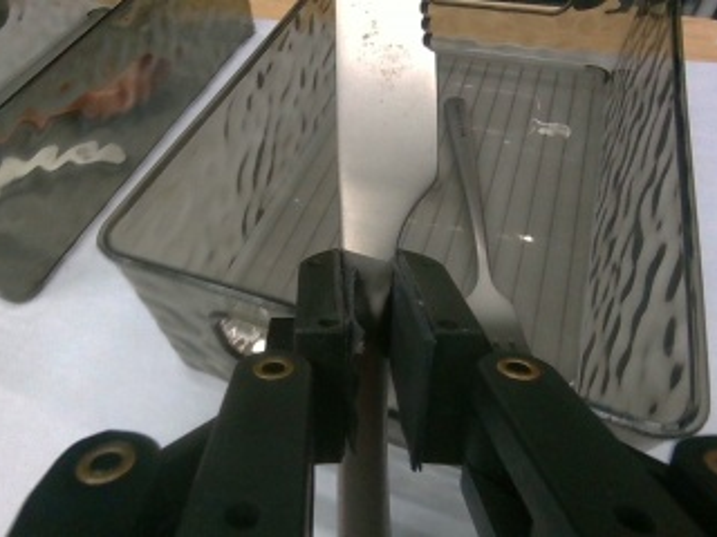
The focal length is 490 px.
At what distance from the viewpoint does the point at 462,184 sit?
249mm

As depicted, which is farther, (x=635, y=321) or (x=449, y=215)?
(x=449, y=215)

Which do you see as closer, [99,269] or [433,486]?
[433,486]

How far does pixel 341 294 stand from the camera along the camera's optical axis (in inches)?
3.41

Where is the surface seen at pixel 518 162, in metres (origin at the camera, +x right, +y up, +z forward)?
(0.082, 0.055, 0.258)

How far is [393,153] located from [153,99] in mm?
210

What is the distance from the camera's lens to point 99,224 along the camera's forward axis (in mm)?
239

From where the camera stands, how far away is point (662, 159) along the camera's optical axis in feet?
0.528

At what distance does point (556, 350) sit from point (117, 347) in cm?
17.9

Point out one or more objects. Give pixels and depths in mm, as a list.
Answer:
- knife (384, 135): 105 mm
- fork (476, 213): 236 mm
- bin (216, 211): 192 mm

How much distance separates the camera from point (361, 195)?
101mm

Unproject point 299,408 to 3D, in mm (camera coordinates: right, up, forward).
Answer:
(-8, -18, 62)

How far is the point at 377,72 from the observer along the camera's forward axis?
0.111 m

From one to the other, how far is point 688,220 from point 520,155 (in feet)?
0.445

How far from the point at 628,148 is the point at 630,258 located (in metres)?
0.065

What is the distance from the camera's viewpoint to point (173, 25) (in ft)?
0.856

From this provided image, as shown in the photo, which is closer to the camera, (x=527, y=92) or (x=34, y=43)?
(x=527, y=92)

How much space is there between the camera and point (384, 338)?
0.096 metres
